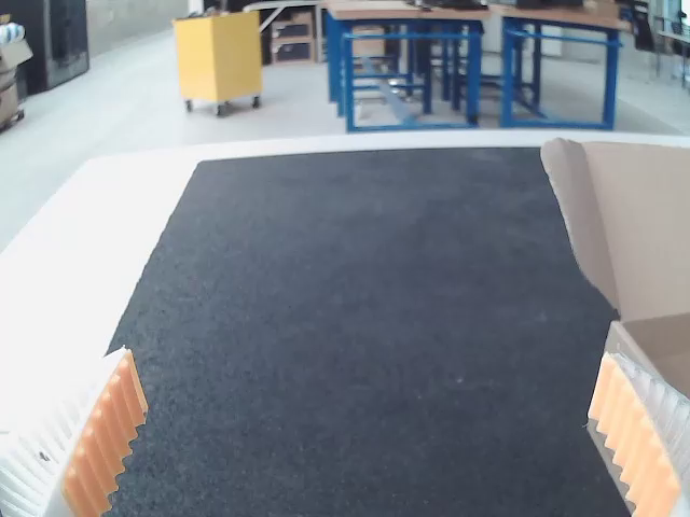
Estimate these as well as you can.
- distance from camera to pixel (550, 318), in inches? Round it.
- 20 in.
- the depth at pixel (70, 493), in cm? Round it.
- 8 cm.
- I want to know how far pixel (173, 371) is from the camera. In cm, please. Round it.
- 44 cm.
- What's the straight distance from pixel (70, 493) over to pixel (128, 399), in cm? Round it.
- 4 cm.
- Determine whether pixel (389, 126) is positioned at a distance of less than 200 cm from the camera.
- No.
